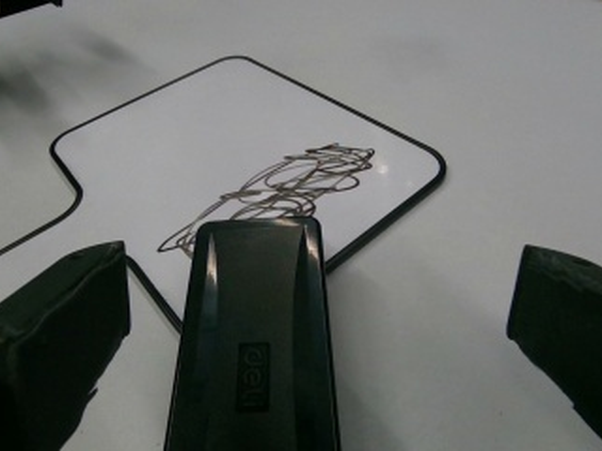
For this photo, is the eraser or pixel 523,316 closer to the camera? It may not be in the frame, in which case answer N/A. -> Pixel 523,316
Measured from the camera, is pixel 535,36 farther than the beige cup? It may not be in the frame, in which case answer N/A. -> N/A
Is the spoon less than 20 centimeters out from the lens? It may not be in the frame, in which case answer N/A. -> N/A
